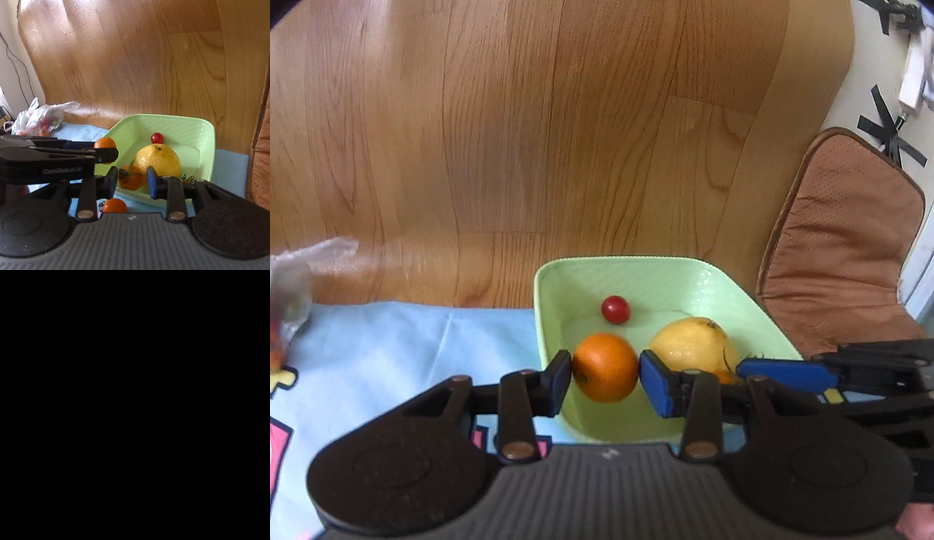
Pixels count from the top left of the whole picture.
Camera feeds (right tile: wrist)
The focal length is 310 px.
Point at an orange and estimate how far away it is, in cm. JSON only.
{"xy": [604, 367], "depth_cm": 13.8}
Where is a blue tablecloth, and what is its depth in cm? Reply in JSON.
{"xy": [394, 345], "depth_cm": 20.7}
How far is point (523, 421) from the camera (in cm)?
7.1
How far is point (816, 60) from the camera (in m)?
0.18
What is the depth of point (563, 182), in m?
0.26
